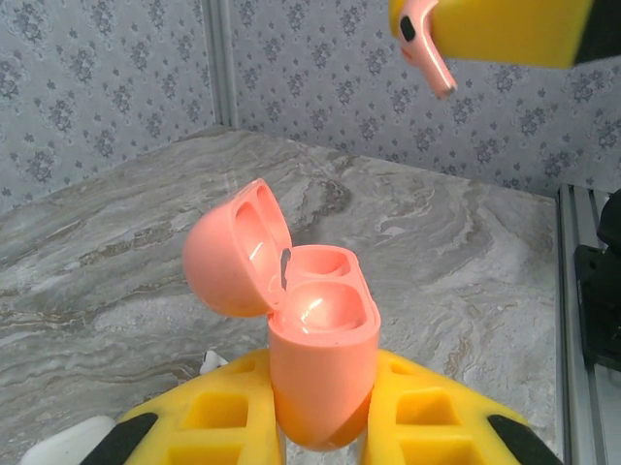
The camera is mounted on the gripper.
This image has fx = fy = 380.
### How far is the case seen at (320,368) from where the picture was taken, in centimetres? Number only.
6.4

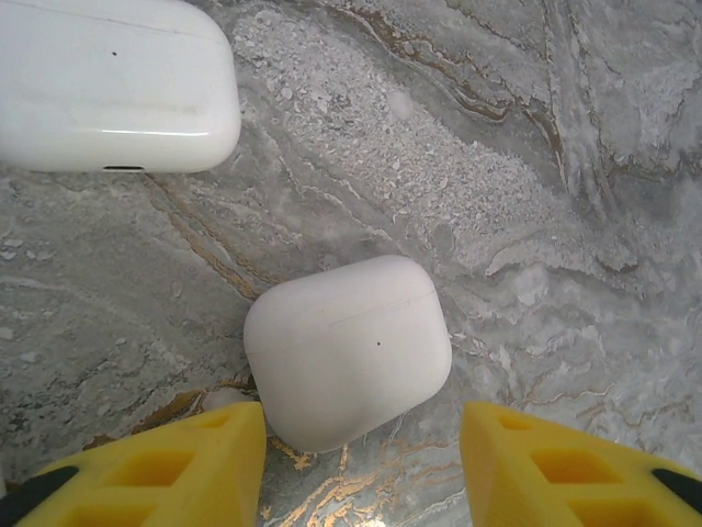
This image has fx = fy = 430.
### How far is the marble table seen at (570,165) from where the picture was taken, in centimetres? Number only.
22.0

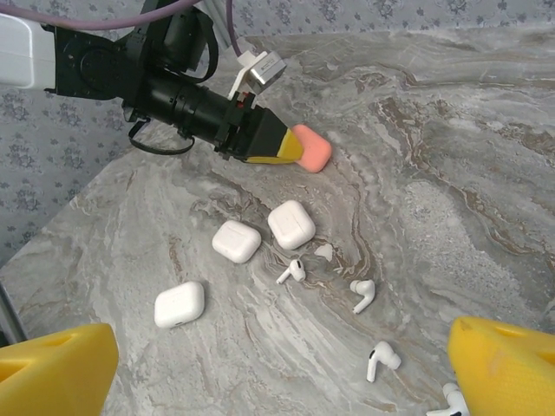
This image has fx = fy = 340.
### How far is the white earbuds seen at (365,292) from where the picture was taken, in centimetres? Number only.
30.3

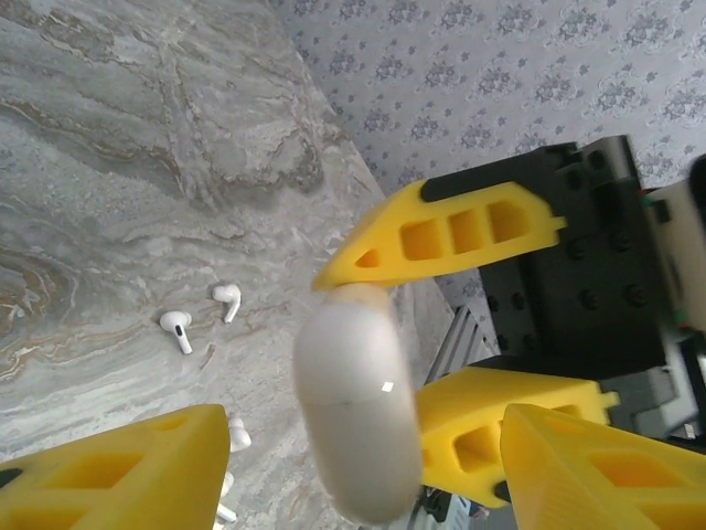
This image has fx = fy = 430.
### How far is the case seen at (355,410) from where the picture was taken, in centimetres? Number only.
7.5

